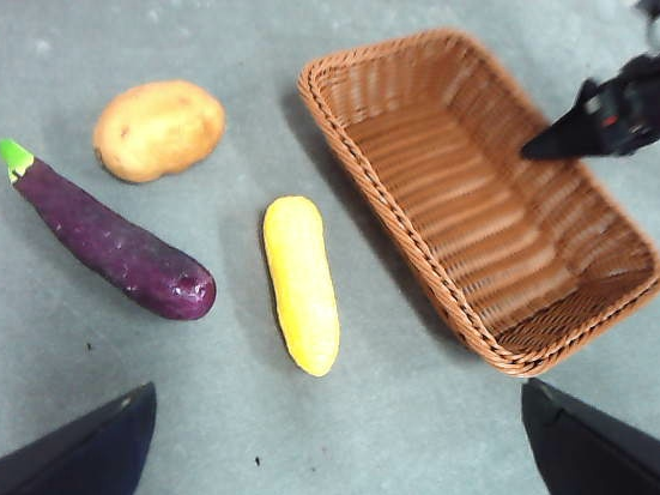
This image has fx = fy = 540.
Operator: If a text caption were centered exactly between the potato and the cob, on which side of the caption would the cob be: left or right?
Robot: right
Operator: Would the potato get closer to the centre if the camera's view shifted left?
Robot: yes
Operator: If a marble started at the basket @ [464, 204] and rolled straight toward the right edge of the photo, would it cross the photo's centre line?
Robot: no
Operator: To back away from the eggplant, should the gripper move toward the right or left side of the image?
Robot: right
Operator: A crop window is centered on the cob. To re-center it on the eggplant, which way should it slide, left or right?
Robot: left
